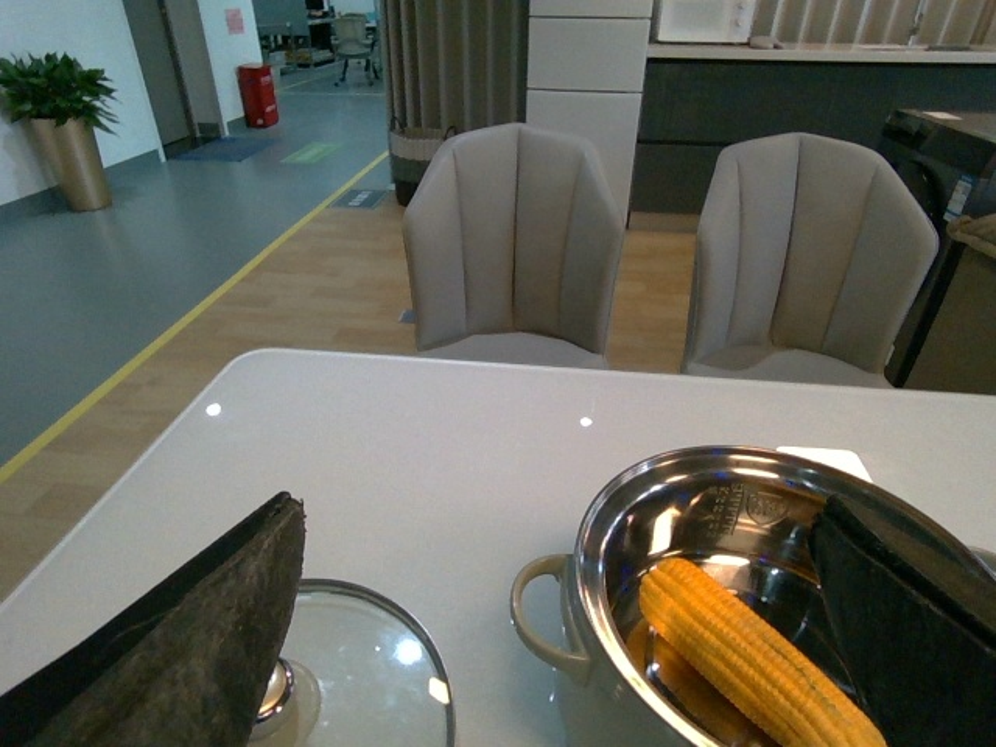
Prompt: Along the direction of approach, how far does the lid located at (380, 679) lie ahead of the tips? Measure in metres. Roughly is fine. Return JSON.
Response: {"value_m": 0.20}

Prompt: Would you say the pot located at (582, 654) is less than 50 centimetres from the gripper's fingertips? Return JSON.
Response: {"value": true}

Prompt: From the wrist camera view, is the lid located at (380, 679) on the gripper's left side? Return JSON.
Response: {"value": true}

